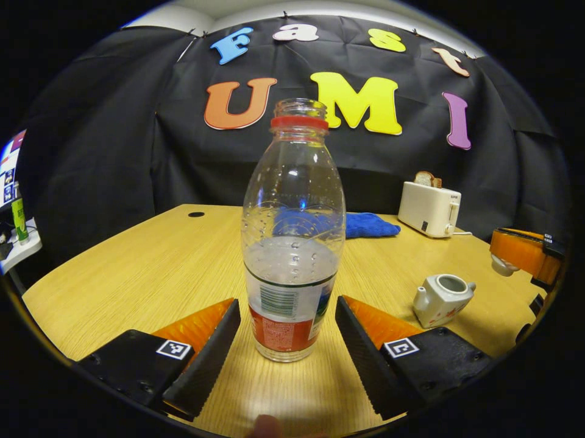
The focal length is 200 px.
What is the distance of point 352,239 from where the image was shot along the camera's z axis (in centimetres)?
42.5

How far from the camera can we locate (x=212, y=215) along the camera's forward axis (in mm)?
552

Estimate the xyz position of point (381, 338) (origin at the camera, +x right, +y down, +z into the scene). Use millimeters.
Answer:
(49, 74, 79)

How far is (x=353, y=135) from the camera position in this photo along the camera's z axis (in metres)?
0.59

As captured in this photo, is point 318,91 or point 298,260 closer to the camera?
point 298,260

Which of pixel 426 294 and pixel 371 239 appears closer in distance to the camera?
pixel 426 294

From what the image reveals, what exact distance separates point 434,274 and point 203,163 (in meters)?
0.79

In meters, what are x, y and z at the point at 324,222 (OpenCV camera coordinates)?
(0.015, 0.002, 0.093)

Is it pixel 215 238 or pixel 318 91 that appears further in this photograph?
pixel 318 91

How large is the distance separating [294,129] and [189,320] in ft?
0.46

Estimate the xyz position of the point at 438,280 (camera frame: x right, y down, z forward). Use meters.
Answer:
(0.158, 0.074, 0.156)

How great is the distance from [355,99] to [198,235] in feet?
2.31

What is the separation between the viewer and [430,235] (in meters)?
0.44

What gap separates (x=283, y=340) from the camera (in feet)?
0.38

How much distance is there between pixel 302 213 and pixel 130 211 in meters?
0.83

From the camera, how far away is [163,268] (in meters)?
0.26

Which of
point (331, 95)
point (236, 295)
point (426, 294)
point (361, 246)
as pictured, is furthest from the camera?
point (331, 95)

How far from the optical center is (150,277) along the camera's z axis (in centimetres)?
23.3

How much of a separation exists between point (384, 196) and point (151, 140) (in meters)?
0.99

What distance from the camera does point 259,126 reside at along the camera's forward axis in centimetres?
61.8

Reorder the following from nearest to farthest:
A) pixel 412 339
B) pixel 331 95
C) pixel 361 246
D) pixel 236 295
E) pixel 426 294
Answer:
pixel 412 339
pixel 426 294
pixel 236 295
pixel 361 246
pixel 331 95

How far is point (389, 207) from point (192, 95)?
953 millimetres

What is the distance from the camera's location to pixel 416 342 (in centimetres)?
6.0
